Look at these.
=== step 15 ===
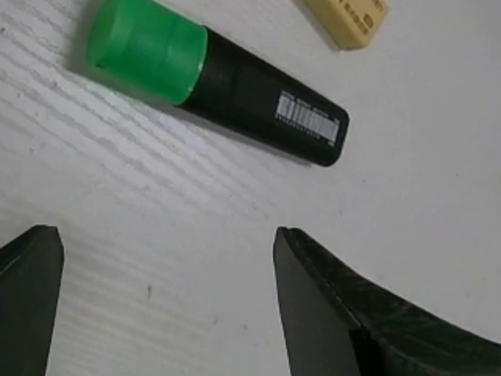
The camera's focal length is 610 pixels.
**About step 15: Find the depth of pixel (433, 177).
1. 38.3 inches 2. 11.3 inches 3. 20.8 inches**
2

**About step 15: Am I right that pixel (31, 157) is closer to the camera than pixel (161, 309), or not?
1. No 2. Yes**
2

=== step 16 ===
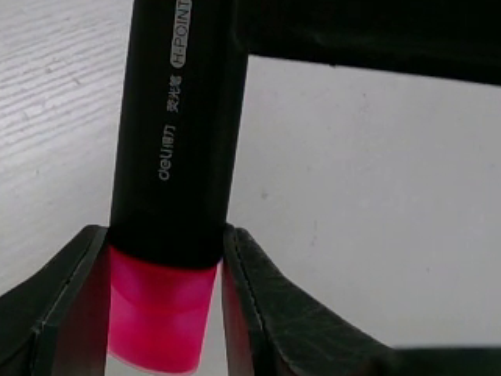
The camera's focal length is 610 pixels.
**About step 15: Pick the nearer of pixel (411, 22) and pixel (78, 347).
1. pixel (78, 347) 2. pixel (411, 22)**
1

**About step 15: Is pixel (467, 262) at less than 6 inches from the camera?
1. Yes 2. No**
2

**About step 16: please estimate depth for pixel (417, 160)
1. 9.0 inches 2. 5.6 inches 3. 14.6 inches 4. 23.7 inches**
3

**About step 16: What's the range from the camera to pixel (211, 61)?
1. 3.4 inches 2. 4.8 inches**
2

